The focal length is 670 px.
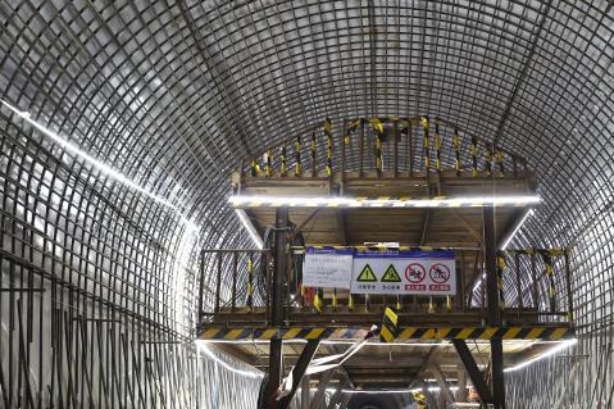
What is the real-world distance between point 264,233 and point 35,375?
5892 millimetres

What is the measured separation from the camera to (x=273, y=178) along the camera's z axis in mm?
12180

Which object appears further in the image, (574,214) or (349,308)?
(574,214)

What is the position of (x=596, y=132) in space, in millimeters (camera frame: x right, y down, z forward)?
(5513, -1369, 12402)

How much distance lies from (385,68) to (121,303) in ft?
25.9

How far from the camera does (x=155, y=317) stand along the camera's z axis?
554 inches

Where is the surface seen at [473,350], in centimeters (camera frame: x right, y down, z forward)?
(428, 375, 1660)

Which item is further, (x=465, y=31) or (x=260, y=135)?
(x=260, y=135)

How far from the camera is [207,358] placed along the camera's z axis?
17.5 m

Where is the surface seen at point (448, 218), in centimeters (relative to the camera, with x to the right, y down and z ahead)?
(290, 29, 1351)

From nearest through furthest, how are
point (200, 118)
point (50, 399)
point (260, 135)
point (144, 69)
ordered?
1. point (50, 399)
2. point (144, 69)
3. point (200, 118)
4. point (260, 135)

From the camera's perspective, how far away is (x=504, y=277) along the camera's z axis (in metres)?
21.2

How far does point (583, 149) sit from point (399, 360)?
38.1 ft

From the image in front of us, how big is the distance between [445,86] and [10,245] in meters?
10.5

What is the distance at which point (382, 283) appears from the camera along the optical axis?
11.4 metres

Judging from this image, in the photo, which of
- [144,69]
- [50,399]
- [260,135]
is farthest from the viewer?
[260,135]

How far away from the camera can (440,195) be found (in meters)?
11.6

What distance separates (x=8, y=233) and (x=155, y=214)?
5259mm

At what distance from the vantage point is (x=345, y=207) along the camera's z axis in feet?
41.6

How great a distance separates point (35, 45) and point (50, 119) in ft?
3.71

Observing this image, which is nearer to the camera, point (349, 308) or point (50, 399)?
point (50, 399)

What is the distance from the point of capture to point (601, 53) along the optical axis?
36.7 feet

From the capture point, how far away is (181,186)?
14.4 meters
